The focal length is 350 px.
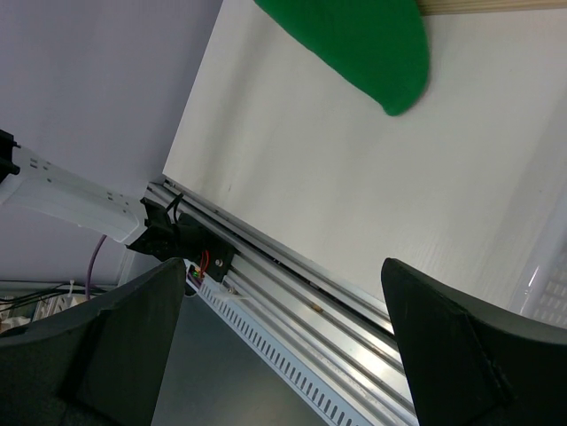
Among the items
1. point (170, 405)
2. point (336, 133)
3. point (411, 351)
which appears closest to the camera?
point (411, 351)

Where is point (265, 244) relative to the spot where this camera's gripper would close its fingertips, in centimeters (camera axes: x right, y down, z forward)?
(-3.4, 2.6, 42.2)

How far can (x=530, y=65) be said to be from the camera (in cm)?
35.0

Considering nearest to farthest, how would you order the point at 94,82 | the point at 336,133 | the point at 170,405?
the point at 336,133 → the point at 170,405 → the point at 94,82

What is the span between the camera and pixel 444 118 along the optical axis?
0.401 meters

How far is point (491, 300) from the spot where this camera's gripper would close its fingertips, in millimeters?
283

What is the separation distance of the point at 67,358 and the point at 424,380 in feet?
0.309

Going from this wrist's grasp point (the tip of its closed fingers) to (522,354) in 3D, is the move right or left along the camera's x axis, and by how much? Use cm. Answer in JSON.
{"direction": "right", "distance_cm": 4.3}

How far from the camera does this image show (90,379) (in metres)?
0.076

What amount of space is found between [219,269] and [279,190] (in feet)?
0.599

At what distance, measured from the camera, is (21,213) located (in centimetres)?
73.4

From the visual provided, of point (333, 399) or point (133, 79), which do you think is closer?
point (333, 399)

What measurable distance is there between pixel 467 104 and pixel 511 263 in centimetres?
18.0

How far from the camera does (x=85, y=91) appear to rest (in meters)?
0.734

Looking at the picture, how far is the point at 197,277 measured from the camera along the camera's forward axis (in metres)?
0.671

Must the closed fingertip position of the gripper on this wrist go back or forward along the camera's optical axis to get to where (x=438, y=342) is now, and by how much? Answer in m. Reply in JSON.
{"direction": "back", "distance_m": 0.055}

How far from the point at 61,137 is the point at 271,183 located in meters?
0.494

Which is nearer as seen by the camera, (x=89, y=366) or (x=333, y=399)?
(x=89, y=366)

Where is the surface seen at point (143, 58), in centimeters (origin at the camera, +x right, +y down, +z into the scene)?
(-32.8, -36.1, 78.2)

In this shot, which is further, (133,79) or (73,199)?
(133,79)

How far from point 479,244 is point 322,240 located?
0.202m

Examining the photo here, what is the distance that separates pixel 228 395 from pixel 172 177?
0.492 m

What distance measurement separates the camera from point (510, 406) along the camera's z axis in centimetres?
6.7

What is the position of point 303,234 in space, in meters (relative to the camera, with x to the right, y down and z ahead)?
(0.024, 0.026, 0.514)

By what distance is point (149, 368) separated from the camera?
0.107 metres

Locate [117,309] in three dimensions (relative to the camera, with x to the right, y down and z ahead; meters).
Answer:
(-0.043, 0.024, 0.088)

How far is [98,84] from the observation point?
2.443 feet
